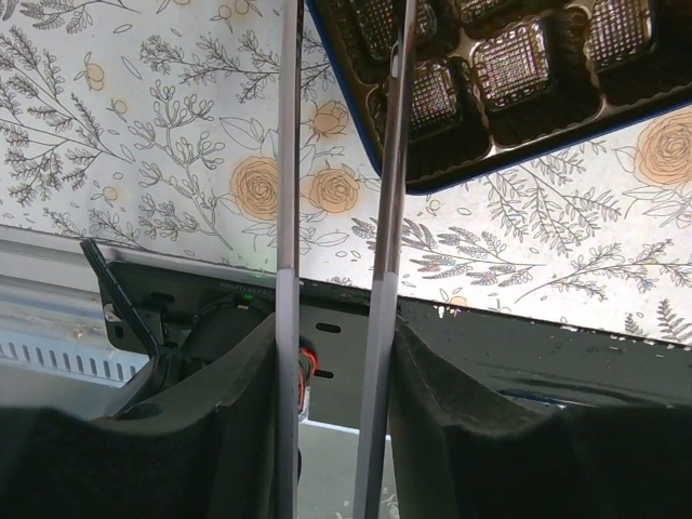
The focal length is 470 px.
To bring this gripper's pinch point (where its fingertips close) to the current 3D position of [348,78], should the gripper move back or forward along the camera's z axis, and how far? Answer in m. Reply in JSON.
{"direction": "forward", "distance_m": 0.034}

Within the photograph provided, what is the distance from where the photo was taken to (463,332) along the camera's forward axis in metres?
0.297

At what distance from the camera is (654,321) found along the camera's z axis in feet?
0.908

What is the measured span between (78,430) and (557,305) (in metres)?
0.285

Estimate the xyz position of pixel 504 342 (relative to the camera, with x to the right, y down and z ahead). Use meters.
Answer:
(0.101, 0.053, 0.297)

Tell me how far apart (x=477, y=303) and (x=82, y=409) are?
0.331 metres

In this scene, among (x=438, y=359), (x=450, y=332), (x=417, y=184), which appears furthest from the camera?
(x=450, y=332)

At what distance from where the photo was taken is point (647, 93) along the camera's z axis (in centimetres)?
17.5

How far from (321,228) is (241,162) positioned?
0.059 metres

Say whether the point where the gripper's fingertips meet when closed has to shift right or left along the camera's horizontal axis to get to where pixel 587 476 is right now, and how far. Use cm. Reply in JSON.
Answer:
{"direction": "right", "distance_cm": 2.1}

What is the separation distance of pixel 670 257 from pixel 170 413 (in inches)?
10.97

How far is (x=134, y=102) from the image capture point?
25.2 cm

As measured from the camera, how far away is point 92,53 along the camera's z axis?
0.242m

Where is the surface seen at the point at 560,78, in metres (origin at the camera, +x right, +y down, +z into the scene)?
(0.095, -0.080, 0.206)

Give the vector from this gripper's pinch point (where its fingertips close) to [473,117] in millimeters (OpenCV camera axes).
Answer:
(56, -80, 46)

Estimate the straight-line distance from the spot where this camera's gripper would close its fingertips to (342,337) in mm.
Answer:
158

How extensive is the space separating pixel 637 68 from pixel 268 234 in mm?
201

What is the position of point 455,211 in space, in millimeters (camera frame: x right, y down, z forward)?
(61, -27, 259)

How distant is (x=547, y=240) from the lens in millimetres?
261

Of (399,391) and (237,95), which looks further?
(237,95)

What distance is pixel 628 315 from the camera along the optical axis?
27.7cm

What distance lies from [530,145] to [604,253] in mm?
114

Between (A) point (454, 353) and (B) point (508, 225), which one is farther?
(A) point (454, 353)

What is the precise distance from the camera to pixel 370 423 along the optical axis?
0.113 metres

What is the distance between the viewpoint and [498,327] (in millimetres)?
292

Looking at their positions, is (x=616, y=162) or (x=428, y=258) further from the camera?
(x=428, y=258)

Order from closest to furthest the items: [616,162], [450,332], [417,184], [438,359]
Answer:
[438,359]
[417,184]
[616,162]
[450,332]
